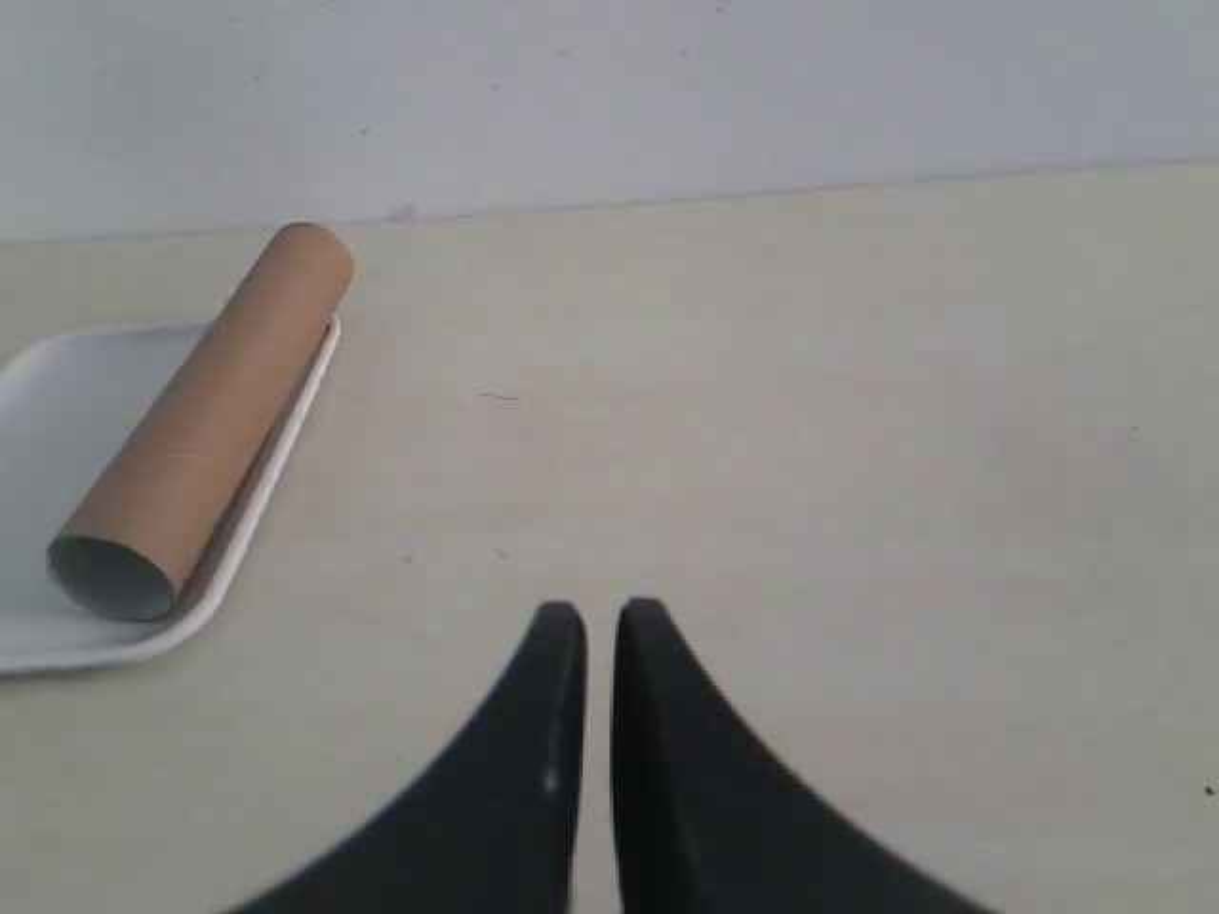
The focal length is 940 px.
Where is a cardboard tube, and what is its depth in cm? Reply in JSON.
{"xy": [128, 547], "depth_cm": 36.1}
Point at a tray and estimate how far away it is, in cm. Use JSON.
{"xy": [79, 391], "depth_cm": 53.7}
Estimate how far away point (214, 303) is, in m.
0.618
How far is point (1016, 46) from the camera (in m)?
0.604
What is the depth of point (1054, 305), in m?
0.515
